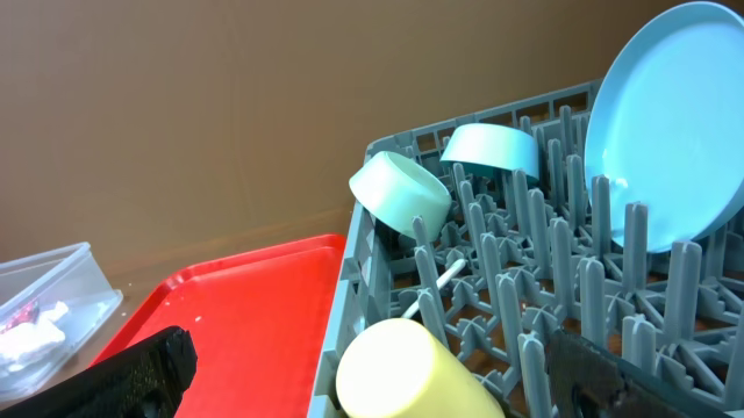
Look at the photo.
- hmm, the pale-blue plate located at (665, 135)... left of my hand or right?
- Right.
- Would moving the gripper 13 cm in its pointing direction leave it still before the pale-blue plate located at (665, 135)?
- Yes.
